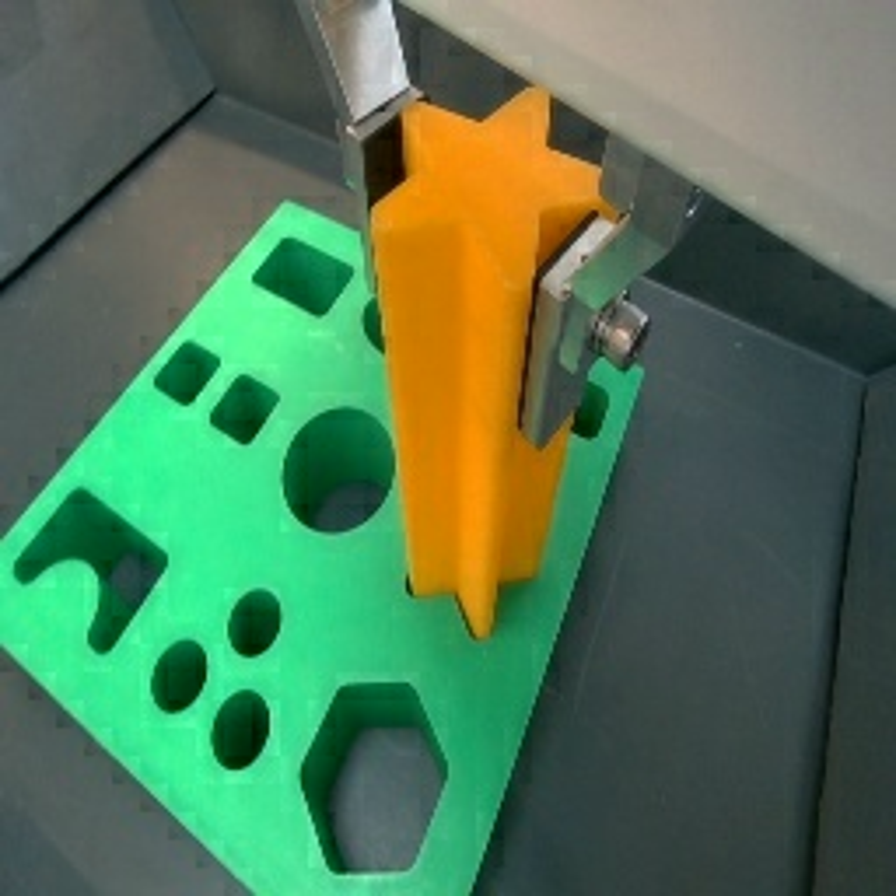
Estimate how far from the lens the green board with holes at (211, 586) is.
The depth is 9.2 inches.
